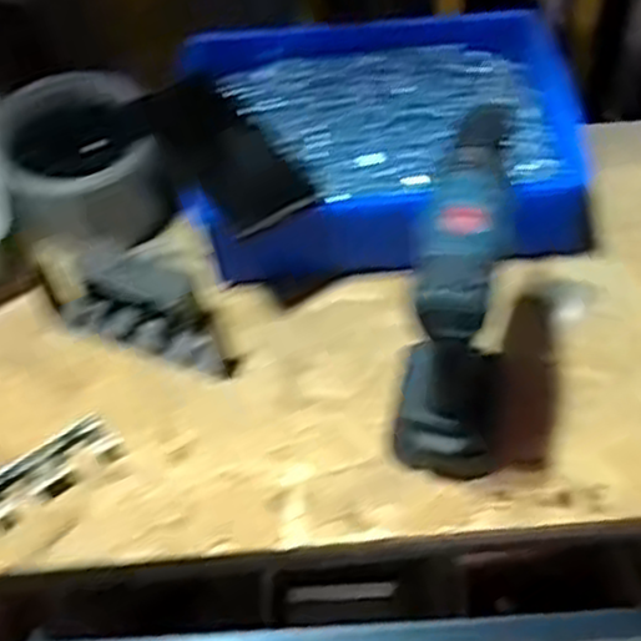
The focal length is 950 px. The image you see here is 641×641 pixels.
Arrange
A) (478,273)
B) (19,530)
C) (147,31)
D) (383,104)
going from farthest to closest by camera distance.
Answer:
(147,31) > (383,104) > (19,530) > (478,273)

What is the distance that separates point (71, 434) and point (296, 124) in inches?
11.63

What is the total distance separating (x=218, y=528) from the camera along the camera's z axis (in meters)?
0.635

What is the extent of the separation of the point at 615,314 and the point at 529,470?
0.151 m

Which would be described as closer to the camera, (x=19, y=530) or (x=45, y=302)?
(x=19, y=530)

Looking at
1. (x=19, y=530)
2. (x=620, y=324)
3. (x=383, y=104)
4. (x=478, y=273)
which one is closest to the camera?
(x=478, y=273)

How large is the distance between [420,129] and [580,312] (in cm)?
19.3

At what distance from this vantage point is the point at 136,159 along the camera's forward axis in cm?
71.9

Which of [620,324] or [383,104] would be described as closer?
[620,324]

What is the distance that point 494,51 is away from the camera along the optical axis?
0.795 metres

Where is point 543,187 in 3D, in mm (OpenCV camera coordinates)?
(169, -101, 714)

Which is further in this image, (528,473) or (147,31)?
(147,31)

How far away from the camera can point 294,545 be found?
61.5cm

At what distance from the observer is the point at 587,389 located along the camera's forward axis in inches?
26.73

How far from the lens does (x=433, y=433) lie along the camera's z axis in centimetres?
60.8

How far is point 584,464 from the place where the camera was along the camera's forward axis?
64.7cm

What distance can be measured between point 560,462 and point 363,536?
151 millimetres

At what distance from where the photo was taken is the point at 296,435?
667 mm

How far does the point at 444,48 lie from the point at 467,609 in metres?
0.601

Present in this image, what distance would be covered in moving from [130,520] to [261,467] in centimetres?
9.4

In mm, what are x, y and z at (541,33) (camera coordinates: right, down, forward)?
(181, -234, 774)

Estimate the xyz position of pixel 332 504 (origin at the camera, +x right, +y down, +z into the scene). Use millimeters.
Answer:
(8, 124, 633)

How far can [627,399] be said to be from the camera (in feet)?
2.196
